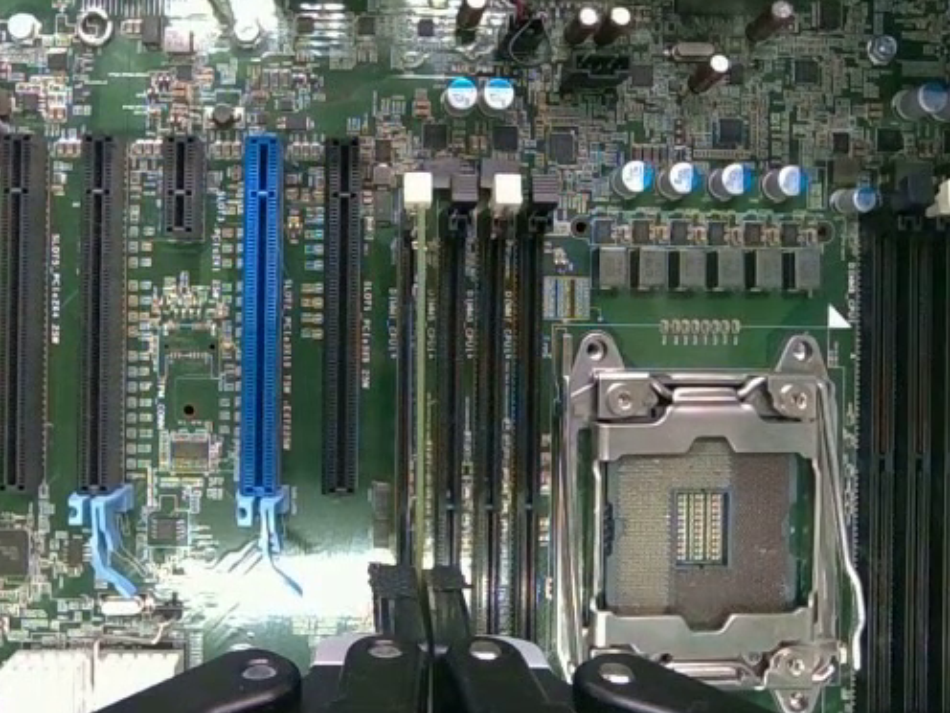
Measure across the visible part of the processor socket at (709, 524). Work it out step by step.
Real size ≈ 7.9 cm
Edge pixels: (554, 521), (845, 527)
Size in pixels = √((845 - 554)² + (527 - 521)²) = 291 px
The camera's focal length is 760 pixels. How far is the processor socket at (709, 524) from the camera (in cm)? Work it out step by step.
Depth = focal length · real size / size in pixels = 760 · 7.9 / 291 = 20.6 cm
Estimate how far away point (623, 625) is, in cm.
19.6
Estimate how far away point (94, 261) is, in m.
0.20
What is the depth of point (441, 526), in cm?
19.9
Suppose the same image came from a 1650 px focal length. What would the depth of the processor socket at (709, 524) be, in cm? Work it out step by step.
Depth = focal length · real size / size in pixels = 1650 · 7.9 / 291 = 44.8 cm
